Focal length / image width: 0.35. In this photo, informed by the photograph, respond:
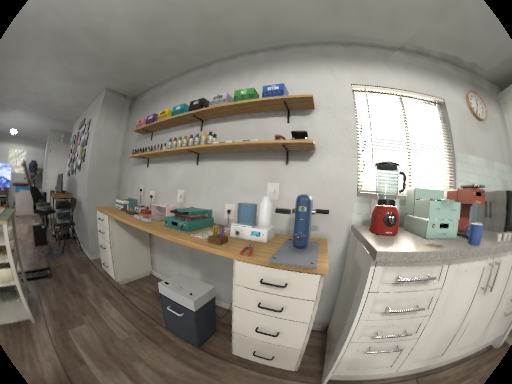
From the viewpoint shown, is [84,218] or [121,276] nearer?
[121,276]

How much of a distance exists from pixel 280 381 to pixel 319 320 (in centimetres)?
61.8

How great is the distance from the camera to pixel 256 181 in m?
1.332

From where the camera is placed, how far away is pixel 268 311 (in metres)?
0.715

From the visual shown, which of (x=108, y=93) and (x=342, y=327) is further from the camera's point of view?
(x=108, y=93)

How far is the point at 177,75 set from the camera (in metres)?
1.722

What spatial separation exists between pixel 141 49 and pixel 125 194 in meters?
1.842

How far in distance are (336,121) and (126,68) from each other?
2.321m

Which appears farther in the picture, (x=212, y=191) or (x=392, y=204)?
(x=212, y=191)

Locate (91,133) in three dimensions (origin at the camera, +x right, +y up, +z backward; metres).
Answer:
(-2.320, 0.825, -1.679)

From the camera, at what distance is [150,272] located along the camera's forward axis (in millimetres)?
1789

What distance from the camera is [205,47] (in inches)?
50.62

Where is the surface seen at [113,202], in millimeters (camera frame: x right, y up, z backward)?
(-2072, -153, -2035)

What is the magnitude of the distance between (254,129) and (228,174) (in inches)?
16.26

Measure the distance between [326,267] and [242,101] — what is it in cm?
116.4

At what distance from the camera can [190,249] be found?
61.29 inches

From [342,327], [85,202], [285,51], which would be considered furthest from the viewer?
[85,202]

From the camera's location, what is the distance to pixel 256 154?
4.386 ft

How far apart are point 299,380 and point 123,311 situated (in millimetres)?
1433

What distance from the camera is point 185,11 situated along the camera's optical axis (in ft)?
2.626

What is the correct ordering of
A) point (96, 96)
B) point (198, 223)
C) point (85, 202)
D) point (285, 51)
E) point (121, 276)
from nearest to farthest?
point (198, 223) → point (285, 51) → point (121, 276) → point (85, 202) → point (96, 96)

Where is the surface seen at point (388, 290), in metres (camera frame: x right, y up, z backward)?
(0.521, -0.387, -0.494)

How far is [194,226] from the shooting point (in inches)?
44.19
